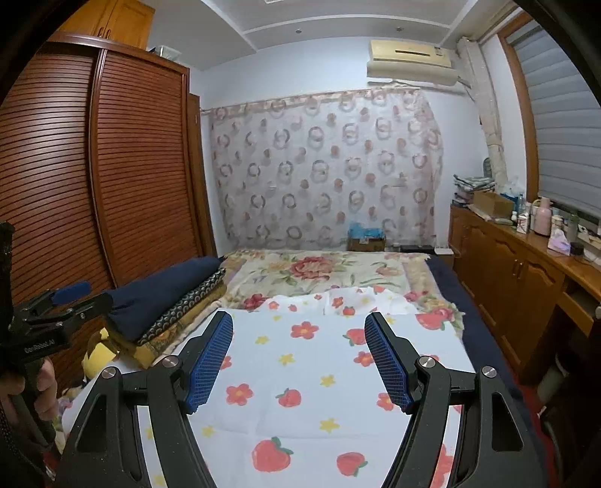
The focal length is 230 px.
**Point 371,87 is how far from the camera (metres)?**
Somewhere near 1.60 m.

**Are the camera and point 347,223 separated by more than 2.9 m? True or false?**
False.

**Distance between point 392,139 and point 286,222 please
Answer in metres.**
roughly 1.26 m

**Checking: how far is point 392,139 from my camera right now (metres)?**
1.74 m.

